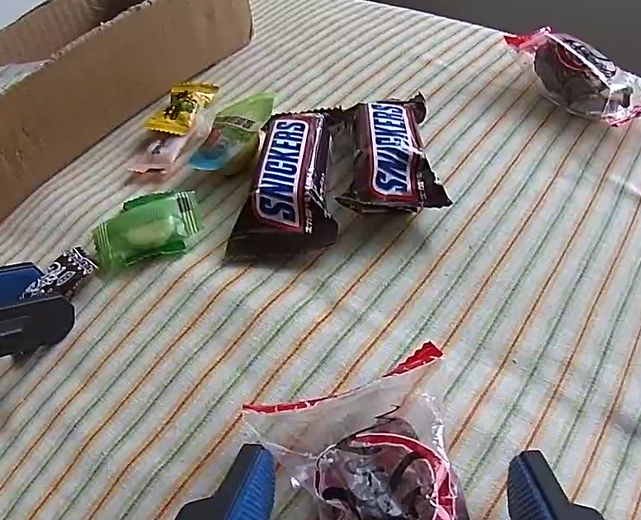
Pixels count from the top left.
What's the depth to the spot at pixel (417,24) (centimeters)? Approximately 30.7 centimeters.
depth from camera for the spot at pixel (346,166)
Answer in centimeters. Approximately 20.4 centimeters.
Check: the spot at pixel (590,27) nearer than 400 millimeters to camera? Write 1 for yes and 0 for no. 0
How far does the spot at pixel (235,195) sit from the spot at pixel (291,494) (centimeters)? Approximately 13.0 centimeters.
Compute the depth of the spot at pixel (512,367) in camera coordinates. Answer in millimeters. Approximately 144 millimeters.
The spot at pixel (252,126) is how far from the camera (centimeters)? Approximately 21.2 centimeters.
